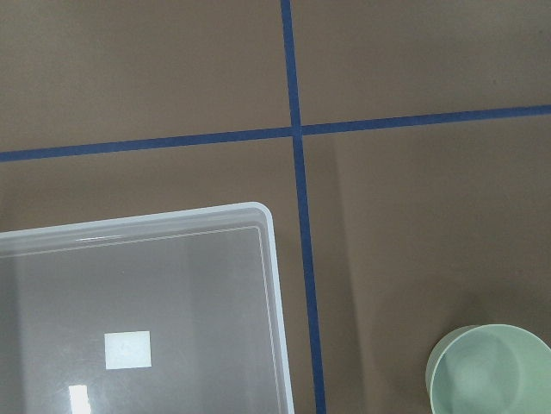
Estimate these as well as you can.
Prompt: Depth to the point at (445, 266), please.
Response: 40.1 centimeters

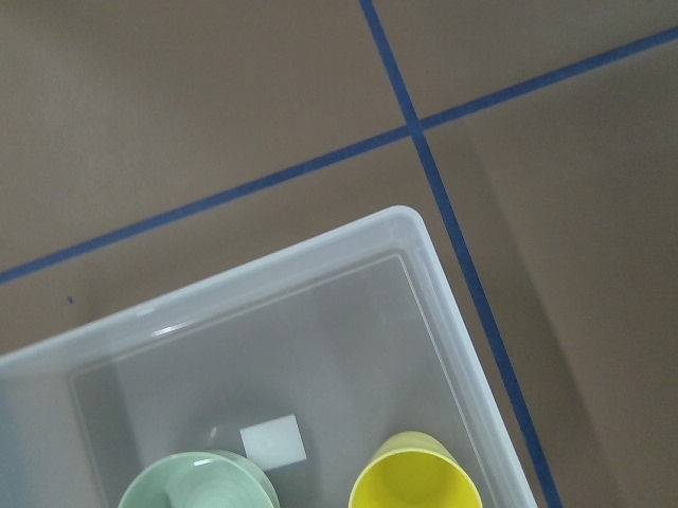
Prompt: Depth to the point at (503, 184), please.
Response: 38.7 centimeters

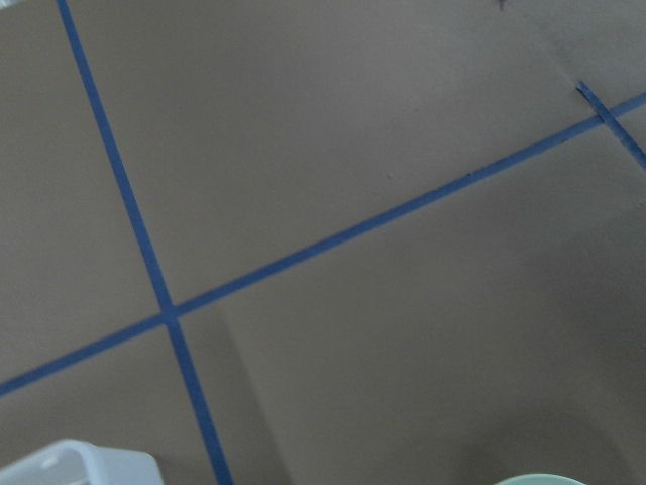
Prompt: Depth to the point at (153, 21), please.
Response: 47.1 centimeters

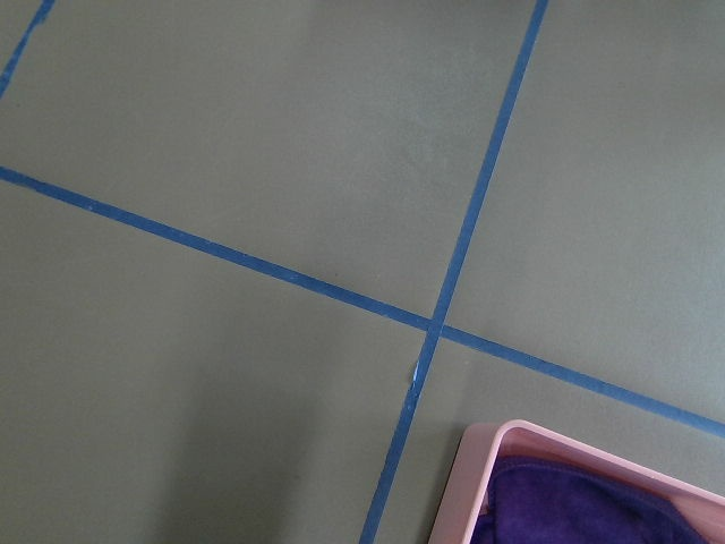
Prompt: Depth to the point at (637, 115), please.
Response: 45.6 centimeters

